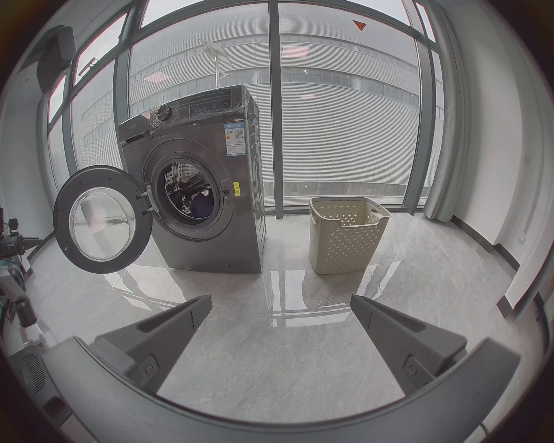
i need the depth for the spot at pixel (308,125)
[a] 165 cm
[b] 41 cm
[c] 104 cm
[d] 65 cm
c
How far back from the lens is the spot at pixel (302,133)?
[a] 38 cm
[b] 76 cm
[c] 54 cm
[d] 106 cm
d
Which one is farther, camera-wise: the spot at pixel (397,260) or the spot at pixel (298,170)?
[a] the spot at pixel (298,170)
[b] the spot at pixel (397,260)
a
